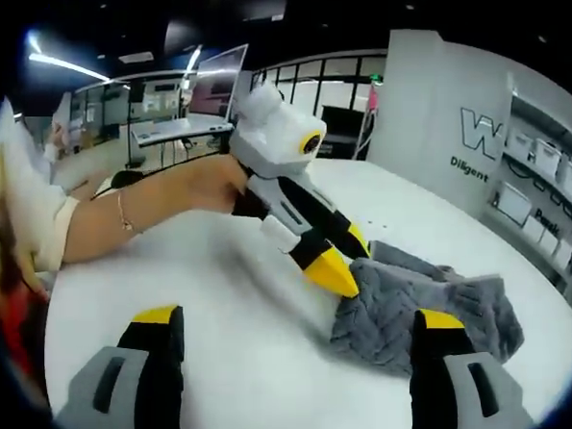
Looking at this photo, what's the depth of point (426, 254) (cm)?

32.7cm from the camera.

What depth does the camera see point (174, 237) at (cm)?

I'd say 28.4cm.

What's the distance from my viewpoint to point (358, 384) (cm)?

About 12.9cm.

